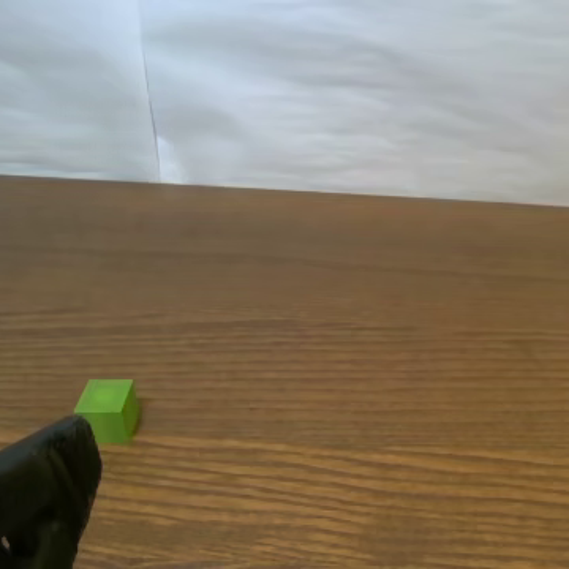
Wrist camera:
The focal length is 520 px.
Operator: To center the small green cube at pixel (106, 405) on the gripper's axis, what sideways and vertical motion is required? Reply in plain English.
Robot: In the gripper frame, pointing the fingers straight at the small green cube at pixel (106, 405) calls for a shift of 0.14 m left and 0.12 m down.
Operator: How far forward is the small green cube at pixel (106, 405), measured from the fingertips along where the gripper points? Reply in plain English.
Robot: Along the gripper's pointing direction, the small green cube at pixel (106, 405) lies ahead of the fingertips by 0.15 m.
